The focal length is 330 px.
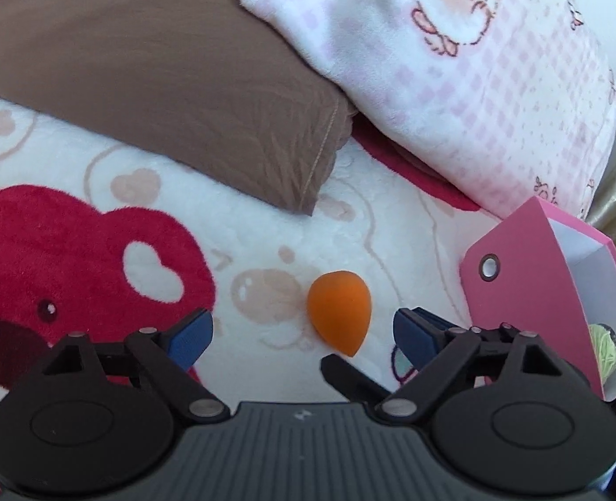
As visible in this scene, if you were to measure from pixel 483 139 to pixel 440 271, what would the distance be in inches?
5.52

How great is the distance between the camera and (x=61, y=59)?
15.4 centimetres

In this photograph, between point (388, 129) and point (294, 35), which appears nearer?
point (294, 35)

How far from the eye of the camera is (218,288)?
0.20 m

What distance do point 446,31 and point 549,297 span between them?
0.721 ft

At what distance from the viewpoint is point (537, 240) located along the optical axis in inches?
8.81

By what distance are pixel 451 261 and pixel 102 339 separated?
11.57 inches

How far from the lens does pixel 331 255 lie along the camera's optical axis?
243 millimetres

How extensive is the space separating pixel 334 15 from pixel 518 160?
278 mm

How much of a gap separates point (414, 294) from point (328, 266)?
0.261 feet

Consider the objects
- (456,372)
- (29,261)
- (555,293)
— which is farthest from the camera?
(555,293)

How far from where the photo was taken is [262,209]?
0.23 metres

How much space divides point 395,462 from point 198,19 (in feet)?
0.80

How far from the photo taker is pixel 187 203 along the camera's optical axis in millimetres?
209

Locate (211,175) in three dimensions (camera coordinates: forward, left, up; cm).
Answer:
(22.2, 6.8, 5.3)

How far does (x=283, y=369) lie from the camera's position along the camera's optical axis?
188mm

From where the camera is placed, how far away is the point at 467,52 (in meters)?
0.21

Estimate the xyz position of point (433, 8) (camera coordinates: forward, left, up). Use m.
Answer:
(0.181, -0.095, 0.177)

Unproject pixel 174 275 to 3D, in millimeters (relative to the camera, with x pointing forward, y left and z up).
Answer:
(185, 80, -16)

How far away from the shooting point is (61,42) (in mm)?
148

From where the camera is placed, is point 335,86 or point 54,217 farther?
point 335,86

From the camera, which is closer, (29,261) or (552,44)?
(29,261)

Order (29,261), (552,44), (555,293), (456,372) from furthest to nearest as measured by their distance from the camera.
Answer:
1. (552,44)
2. (555,293)
3. (29,261)
4. (456,372)
